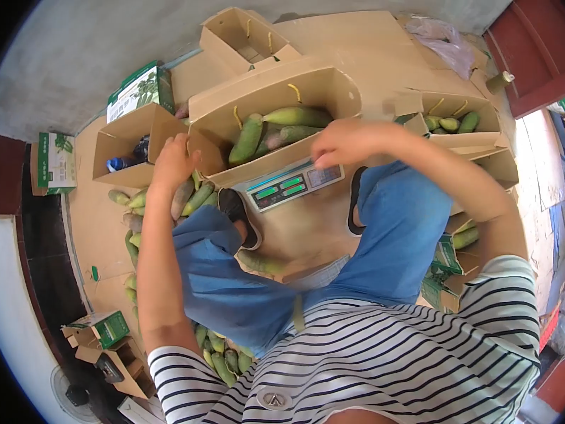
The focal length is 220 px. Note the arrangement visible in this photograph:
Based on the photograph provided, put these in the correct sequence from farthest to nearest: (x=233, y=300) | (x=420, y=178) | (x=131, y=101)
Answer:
1. (x=131, y=101)
2. (x=233, y=300)
3. (x=420, y=178)

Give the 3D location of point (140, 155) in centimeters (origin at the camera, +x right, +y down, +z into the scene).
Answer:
(-63.6, -24.2, 79.3)

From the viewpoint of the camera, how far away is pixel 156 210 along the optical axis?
277mm

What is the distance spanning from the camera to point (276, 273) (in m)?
0.765

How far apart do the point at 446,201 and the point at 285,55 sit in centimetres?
57.6

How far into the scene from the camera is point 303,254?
0.766 m

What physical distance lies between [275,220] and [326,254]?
22.0 centimetres

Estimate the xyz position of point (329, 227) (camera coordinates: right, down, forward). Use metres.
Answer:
(0.166, 0.054, 0.762)

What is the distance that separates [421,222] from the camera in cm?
29.4

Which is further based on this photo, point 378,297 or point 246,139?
point 246,139

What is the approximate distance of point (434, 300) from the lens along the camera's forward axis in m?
0.573

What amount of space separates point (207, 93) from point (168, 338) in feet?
1.647

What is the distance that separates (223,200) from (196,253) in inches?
16.07

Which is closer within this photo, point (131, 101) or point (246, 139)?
point (246, 139)

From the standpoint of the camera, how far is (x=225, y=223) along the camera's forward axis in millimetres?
599

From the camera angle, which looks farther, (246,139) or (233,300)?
(246,139)

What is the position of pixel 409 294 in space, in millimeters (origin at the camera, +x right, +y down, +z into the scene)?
(256, 171, 366)

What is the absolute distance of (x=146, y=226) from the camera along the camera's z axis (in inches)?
10.66

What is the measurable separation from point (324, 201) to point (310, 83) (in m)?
0.410

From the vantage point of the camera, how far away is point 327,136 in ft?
0.926

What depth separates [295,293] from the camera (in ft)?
1.527

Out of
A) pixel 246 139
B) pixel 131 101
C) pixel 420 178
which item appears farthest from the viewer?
pixel 131 101

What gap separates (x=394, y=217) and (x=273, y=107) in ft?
1.270
